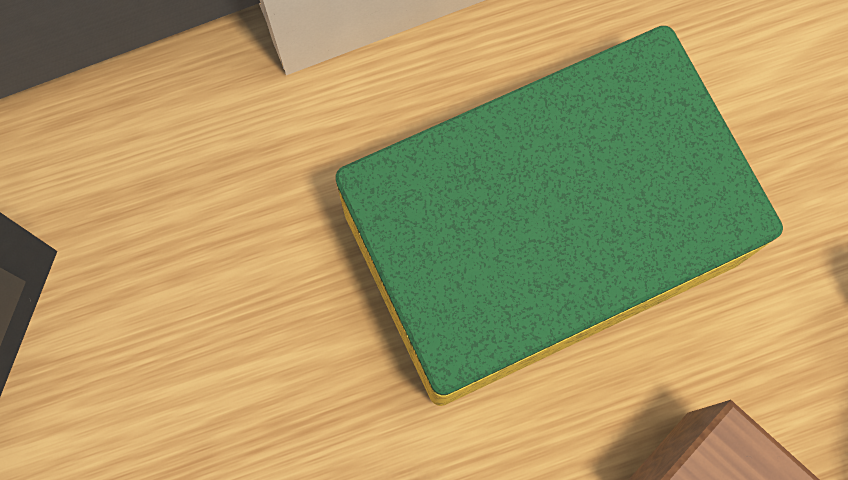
Between the sponge located at (554, 212) and the spot at (8, 358), the more distant from the lens is the sponge located at (554, 212).
Taking depth into account, the spot at (604, 157) and the spot at (539, 288) are 41 mm apart.
The spot at (604, 157) appears at a camera distance of 292 mm.
Going straight from the sponge located at (554, 212) to the spot at (436, 15) covers 88 mm.
The estimated distance from the spot at (474, 313) to the spot at (60, 301) is 129 mm.
The spot at (539, 288) is at a depth of 283 mm.
